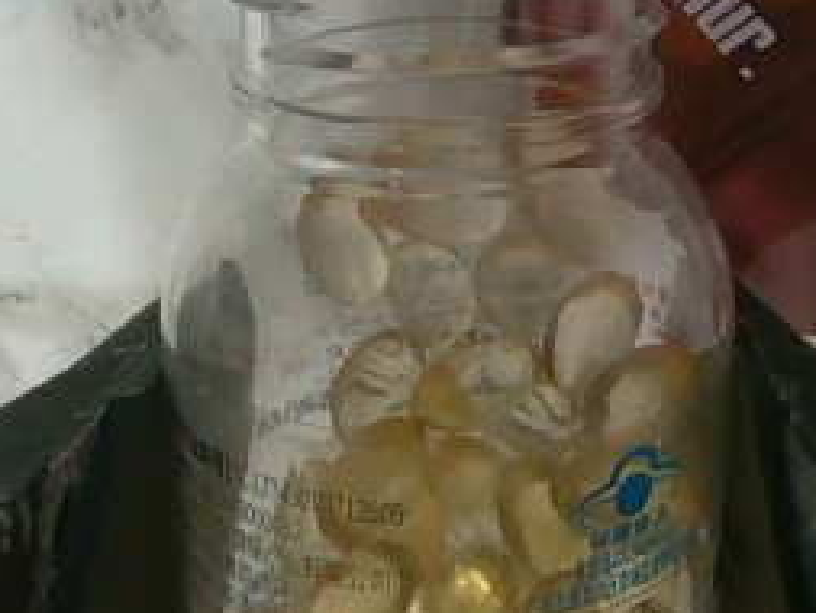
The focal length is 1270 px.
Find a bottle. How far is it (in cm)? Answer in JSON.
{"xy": [453, 301], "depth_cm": 9.6}
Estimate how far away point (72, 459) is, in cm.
8.9
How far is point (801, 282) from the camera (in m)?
0.148
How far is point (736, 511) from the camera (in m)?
0.110
